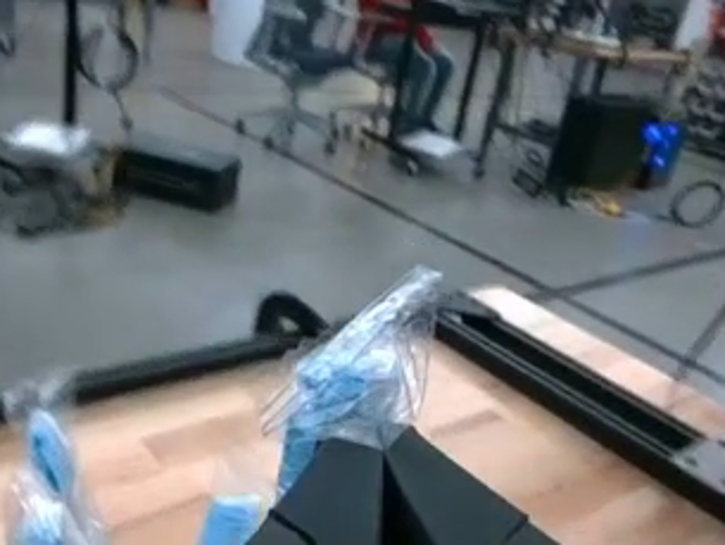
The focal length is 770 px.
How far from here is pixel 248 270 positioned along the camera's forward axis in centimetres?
298.1

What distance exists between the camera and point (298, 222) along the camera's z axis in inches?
139.60

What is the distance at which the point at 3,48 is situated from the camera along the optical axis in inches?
192.42

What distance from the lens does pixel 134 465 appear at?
0.516 meters

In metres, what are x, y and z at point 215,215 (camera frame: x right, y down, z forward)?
(-0.670, -0.255, 3.453)

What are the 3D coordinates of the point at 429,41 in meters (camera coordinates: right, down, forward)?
(0.361, -1.290, 4.446)

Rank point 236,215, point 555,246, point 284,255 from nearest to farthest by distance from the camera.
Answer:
point 284,255 → point 236,215 → point 555,246

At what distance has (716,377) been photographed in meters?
2.806

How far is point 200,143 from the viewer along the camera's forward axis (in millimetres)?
4382

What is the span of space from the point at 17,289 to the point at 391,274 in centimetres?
143.8

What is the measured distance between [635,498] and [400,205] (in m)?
3.443

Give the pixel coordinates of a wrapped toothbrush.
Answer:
(350, 381)

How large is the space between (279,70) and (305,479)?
4526mm

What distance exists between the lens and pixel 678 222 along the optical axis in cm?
454.9

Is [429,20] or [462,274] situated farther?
[429,20]

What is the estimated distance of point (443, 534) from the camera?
0.072m

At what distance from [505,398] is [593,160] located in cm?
409.4

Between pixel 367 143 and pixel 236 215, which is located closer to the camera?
pixel 236 215
